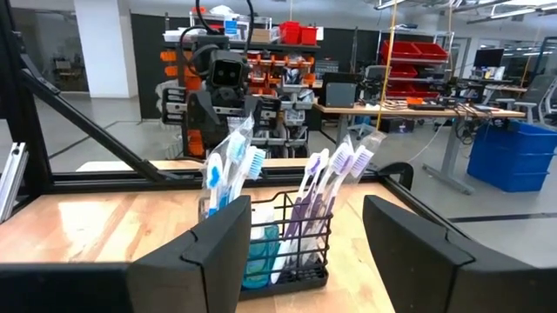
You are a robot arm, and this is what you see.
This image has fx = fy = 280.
Looking at pixel <308, 68> and pixel <331, 175>, what sits nearer the lens is pixel <331, 175>.
The distance of pixel <331, 175> from pixel <404, 107> is about 2.46 meters.
Relative to the camera, pixel <264, 209> sits at a depth of 0.33 meters.
The estimated distance from pixel <519, 150> to pixel <308, 68> is 2.11 meters.
Pixel <264, 209> and pixel <335, 74> are 2.07 meters apart.
In this image, the depth of pixel <519, 150> is roughly 2.55 meters.
Seen from the camera, pixel <285, 80> lies at a depth of 2.19 meters.
